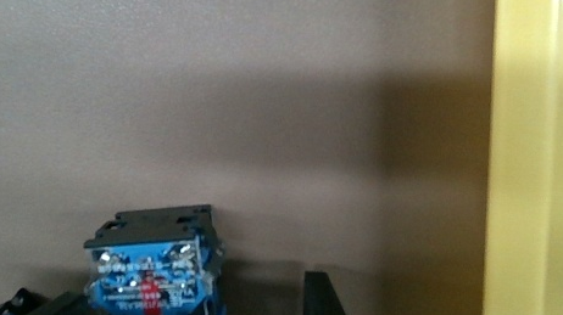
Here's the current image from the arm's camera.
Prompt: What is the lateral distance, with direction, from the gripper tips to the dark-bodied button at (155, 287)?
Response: 1.0 cm left

